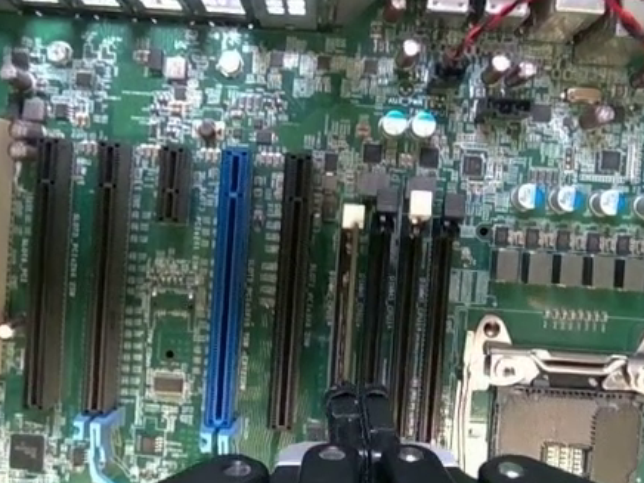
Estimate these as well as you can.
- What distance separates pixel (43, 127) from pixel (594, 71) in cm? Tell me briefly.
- Around 18.6 cm, point to point.
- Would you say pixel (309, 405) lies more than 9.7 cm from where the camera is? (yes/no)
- Yes
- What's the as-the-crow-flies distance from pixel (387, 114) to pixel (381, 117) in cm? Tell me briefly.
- Straight line: 0.9 cm.
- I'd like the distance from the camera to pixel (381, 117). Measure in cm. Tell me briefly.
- Close to 19.5 cm.
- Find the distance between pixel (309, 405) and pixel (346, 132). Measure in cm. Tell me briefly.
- Close to 9.3 cm.
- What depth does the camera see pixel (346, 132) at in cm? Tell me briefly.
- Around 19.5 cm.
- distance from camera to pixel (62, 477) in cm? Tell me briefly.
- About 19.6 cm from the camera.
